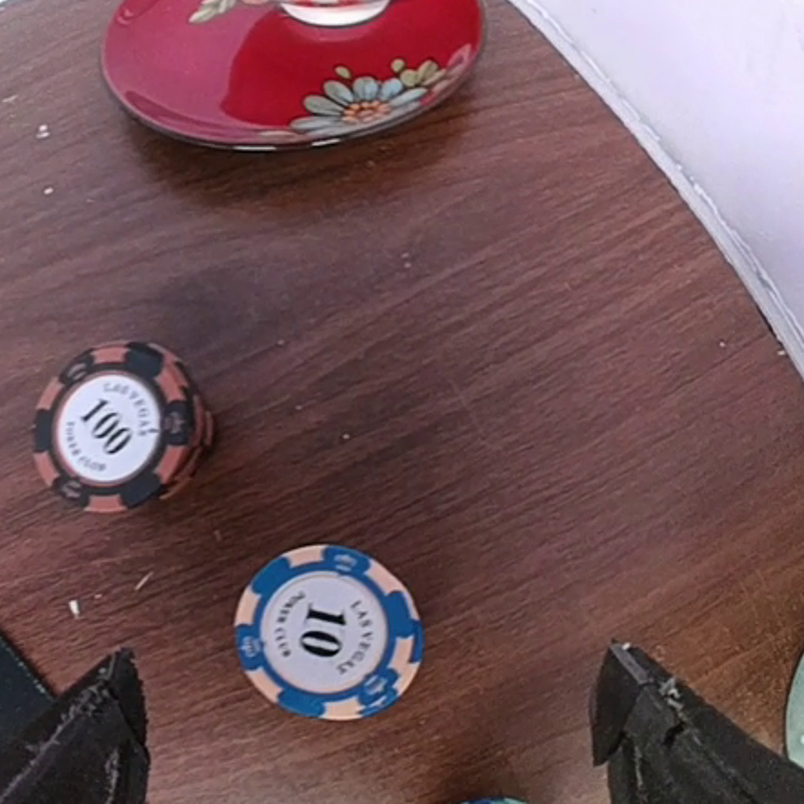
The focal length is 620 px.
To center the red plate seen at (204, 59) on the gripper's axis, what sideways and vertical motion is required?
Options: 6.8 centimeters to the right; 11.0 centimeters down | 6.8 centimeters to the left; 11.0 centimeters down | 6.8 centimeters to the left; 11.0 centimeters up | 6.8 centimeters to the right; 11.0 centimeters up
6.8 centimeters to the left; 11.0 centimeters up

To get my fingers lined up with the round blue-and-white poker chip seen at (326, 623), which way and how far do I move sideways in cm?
1.0 centimeters to the left

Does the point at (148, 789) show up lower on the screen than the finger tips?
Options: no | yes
yes

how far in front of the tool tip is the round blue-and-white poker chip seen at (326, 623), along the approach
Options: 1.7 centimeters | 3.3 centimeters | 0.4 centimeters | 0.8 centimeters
3.3 centimeters

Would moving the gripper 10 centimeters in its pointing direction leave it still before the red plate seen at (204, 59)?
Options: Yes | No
Yes

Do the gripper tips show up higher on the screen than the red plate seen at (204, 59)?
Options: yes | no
no

